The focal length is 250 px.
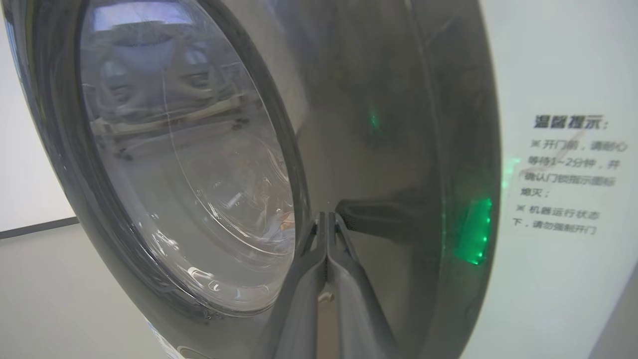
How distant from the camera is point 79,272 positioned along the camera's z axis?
75.8cm

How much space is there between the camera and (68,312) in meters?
0.617

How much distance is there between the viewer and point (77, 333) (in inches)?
21.90

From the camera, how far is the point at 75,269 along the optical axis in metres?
0.777

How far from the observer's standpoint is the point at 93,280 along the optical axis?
2.394ft
